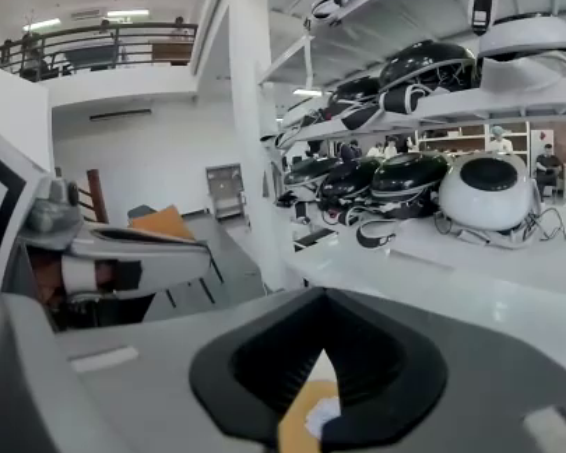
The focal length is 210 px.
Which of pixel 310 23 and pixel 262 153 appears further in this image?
pixel 262 153

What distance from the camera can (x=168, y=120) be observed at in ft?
12.44

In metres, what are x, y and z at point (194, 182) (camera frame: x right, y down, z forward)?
(-1.900, -0.887, 4.429)

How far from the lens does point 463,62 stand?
1.189ft

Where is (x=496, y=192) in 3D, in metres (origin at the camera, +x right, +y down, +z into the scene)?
(0.548, -0.066, 0.374)

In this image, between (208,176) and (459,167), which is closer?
(459,167)

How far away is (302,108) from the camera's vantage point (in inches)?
39.16

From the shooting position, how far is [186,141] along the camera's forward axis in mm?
4094

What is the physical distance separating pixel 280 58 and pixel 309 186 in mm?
715

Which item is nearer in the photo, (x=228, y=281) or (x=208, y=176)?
(x=228, y=281)

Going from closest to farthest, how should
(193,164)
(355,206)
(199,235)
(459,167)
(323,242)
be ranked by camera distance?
(459,167) < (355,206) < (323,242) < (199,235) < (193,164)

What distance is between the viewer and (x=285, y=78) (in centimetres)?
112.9

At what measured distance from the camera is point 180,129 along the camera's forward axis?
3966 millimetres

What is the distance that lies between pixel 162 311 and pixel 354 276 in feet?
5.05

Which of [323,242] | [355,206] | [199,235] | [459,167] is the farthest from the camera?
[199,235]

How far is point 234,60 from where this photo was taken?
1230mm

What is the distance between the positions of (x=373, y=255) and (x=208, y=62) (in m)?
2.80

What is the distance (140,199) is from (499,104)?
5.02 m

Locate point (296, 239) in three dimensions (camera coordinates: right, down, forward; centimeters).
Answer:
(10.8, 10.6, 168.0)

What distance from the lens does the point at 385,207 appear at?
28.91 inches

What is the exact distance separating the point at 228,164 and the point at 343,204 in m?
4.17

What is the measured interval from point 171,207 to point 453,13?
2.24m

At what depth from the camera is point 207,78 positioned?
8.740ft
